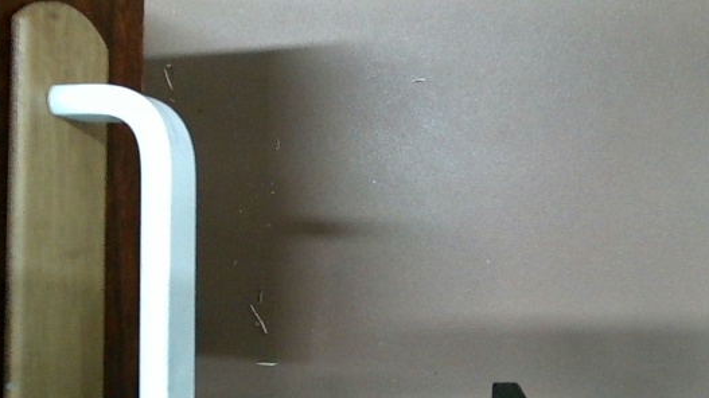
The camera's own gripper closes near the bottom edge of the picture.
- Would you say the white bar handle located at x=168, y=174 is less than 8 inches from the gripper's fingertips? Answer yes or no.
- yes
